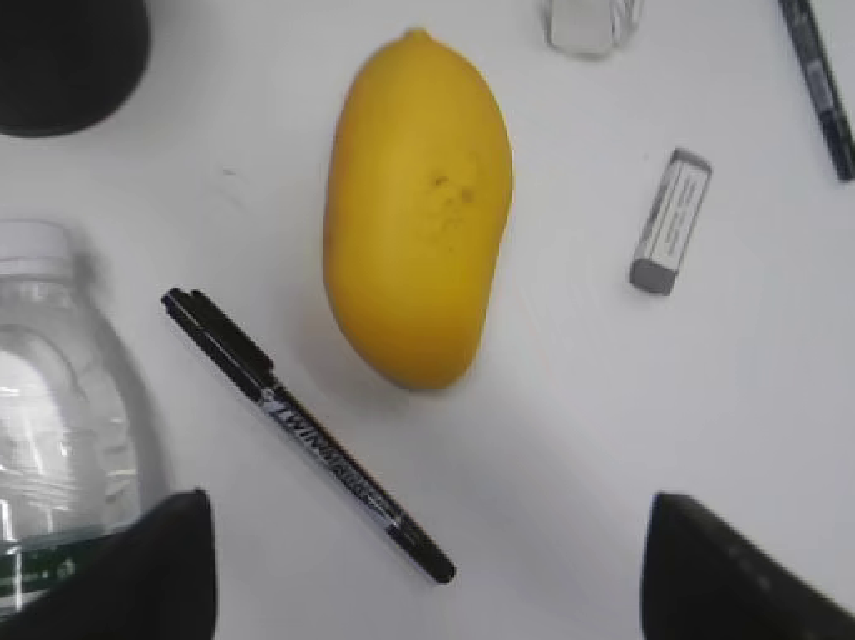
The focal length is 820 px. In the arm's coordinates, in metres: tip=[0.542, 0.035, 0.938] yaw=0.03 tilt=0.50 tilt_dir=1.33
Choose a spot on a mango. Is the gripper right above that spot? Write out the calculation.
Mango: pixel (418, 205)
Where the gripper would land: (350, 490)
Offset right in the image: about 0.016 m
Offset up in the image: about 0.089 m
Image right, in the arm's axes = (cos(yaw), sin(yaw)) = (cos(0.03), sin(0.03)) = (1.000, 0.030)
Image up, in the arm's axes = (-sin(yaw), cos(yaw)) = (-0.030, 1.000)
Move = offset right * image right + offset up * image up = 0.016 * (1.000, 0.030) + 0.089 * (-0.030, 1.000) = (0.013, 0.089) m
Goal = tip + move = (0.542, 0.035) + (0.013, 0.089) = (0.555, 0.124) m
Distance to move = sqrt(0.013^2 + 0.089^2) = 0.090 m
Lined up (within 0.02 m)? 0.090 >= 0.02, so no
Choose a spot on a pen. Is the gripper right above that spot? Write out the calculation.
Pen: pixel (308, 434)
Where the gripper would land: (350, 490)
Offset right in the image: about -0.014 m
Offset up in the image: about 0.018 m
Image right, in the arm's axes = (cos(yaw), sin(yaw)) = (cos(0.03), sin(0.03)) = (1.000, 0.030)
Image up, in the arm's axes = (-sin(yaw), cos(yaw)) = (-0.030, 1.000)
Move = offset right * image right + offset up * image up = -0.014 * (1.000, 0.030) + 0.018 * (-0.030, 1.000) = (-0.015, 0.018) m
Goal = tip + move = (0.542, 0.035) + (-0.015, 0.018) = (0.527, 0.053) m
Distance to move = sqrt((-0.015)^2 + 0.018^2) = 0.023 m
Lined up (within 0.02 m)? 0.023 >= 0.02, so no
